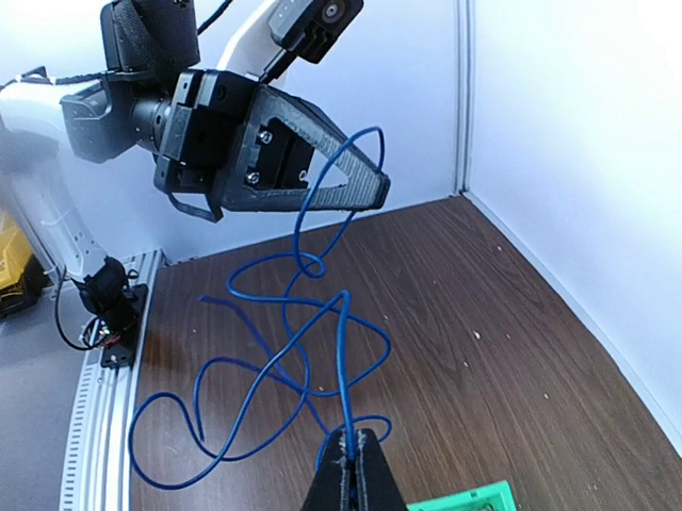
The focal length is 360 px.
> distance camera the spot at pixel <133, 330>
It's roughly 22 in from the lens.
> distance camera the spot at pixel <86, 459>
It's roughly 15 in from the lens.
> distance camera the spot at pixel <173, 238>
It's roughly 30 in from the lens.
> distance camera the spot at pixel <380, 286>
It's roughly 24 in from the lens.
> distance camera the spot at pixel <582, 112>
It's roughly 17 in from the lens.
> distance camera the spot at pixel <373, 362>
It's roughly 19 in from the lens.
